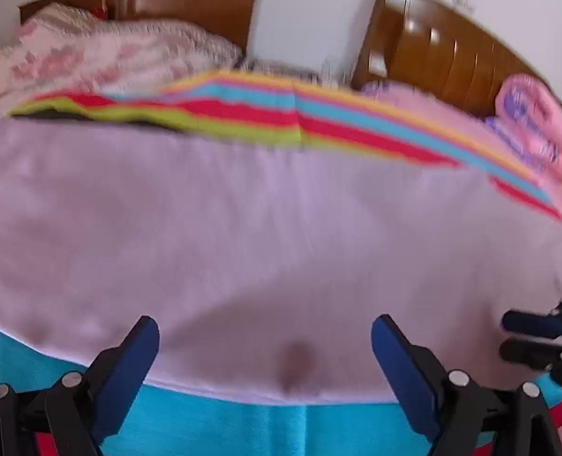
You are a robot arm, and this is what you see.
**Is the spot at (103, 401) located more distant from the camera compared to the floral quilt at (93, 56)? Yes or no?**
No.

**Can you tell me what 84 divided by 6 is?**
It's 14.

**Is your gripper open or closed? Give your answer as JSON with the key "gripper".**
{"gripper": "open"}

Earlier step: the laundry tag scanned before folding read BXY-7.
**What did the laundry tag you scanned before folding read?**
The laundry tag read BXY-7.

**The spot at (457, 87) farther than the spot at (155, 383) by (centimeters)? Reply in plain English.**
The spot at (457, 87) is more remote from the camera than the spot at (155, 383) by 120.7 cm.

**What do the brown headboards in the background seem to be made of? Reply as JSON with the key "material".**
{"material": "wood"}

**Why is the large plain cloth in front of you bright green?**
It isn't green; it's pale pinkish-purple.

